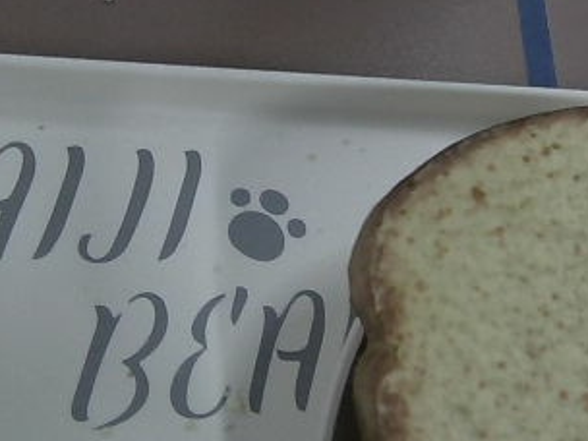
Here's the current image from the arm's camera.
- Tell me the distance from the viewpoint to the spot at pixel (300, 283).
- 22.8cm
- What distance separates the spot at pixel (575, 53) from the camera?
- 27.6cm
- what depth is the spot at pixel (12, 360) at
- 20.3cm
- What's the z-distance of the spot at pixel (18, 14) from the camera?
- 22.9cm
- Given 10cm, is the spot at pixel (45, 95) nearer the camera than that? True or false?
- false
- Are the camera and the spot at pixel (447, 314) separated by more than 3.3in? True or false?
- true
